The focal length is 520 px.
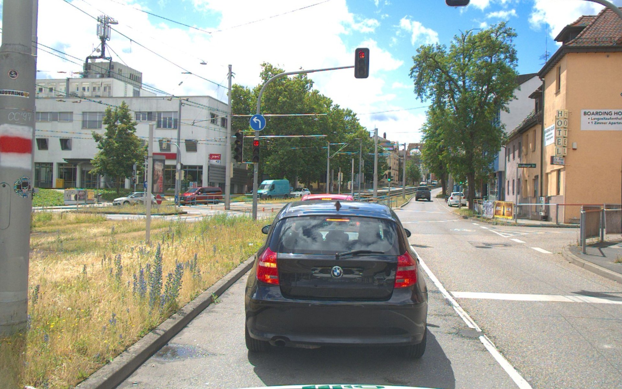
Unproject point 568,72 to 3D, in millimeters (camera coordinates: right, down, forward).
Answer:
(12867, -5786, 26700)

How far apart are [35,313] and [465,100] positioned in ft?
118

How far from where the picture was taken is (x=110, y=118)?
2420 inches

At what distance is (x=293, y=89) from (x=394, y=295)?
235 ft

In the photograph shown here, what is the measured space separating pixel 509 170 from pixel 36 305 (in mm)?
43217

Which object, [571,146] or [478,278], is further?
[571,146]

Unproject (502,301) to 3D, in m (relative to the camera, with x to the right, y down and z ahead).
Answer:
(2.74, 1.54, 7.66)

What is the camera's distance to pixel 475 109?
39281 millimetres

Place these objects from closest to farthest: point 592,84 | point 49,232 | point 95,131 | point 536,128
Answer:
point 49,232 → point 592,84 → point 536,128 → point 95,131

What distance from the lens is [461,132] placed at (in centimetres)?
4031

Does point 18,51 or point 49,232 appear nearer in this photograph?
point 18,51

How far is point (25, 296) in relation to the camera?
15.7 ft

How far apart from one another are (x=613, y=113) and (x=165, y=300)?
87.1ft

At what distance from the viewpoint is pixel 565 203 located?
2534 centimetres

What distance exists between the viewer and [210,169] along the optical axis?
6851 cm

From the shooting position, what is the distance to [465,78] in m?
37.2

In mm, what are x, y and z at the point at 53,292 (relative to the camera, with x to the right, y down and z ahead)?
(-3418, 1255, 6813)

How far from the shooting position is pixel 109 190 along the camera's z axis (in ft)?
224

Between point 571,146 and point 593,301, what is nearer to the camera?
point 593,301

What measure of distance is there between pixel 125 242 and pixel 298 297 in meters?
10.8

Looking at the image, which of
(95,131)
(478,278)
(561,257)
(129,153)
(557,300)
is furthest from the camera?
(95,131)

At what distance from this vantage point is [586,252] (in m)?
12.9

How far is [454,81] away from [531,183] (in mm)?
9296
